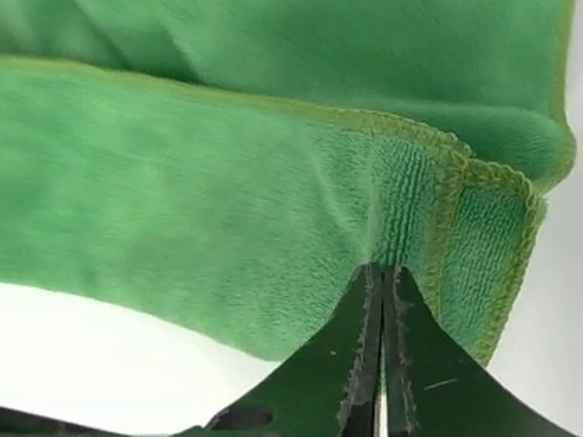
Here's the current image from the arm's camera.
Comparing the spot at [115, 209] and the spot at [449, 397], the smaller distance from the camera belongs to the spot at [449, 397].
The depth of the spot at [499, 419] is 7.1 centimeters.
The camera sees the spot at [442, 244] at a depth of 17.5 centimeters.
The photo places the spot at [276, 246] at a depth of 19.4 centimeters.
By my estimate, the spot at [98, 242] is 22.2 centimeters from the camera.
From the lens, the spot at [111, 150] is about 21.5 centimeters away.
